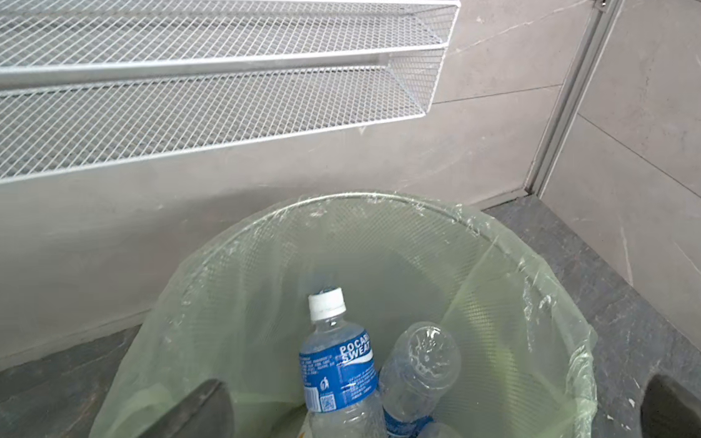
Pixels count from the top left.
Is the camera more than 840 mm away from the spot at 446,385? No.
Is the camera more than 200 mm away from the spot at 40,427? Yes.
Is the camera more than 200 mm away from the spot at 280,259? Yes.
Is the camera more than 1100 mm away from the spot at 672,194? No.
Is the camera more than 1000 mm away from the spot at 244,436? No.
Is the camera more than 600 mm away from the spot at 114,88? No.
